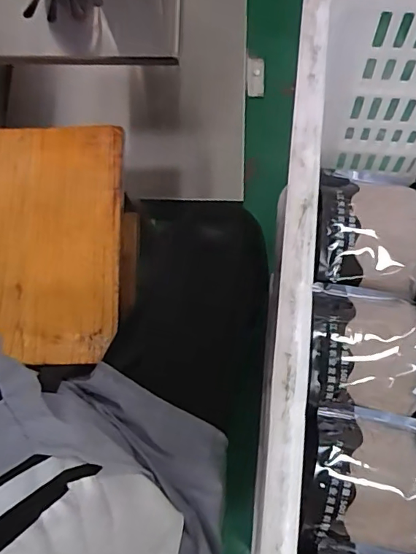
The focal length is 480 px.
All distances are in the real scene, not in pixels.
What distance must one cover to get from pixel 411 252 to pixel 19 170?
492mm

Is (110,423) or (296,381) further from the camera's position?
(110,423)

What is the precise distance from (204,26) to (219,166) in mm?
379

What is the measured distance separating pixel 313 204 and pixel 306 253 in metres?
0.030

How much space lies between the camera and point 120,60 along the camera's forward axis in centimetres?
61.7

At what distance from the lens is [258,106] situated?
1.066 metres

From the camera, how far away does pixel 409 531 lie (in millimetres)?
398

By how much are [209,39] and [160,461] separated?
3.063 feet

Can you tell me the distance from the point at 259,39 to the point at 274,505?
128.6cm

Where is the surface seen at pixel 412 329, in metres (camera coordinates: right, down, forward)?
(0.188, 0.049, 0.432)

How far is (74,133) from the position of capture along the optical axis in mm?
670

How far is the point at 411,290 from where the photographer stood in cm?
46.2

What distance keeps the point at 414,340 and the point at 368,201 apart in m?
0.148

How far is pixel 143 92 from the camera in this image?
3.360 feet

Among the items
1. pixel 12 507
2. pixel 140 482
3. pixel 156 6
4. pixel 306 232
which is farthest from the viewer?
pixel 156 6

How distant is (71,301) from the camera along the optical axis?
0.594 metres

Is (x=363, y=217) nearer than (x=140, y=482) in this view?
No

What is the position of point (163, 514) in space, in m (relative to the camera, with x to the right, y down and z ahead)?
(-0.037, 0.196, 0.389)

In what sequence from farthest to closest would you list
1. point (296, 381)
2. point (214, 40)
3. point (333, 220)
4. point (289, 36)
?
point (289, 36)
point (214, 40)
point (333, 220)
point (296, 381)

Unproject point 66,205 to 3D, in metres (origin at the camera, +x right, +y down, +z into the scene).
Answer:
(-0.177, -0.089, 0.636)

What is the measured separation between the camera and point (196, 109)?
999 mm

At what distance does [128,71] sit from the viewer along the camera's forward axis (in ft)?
3.348

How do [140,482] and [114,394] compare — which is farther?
[114,394]
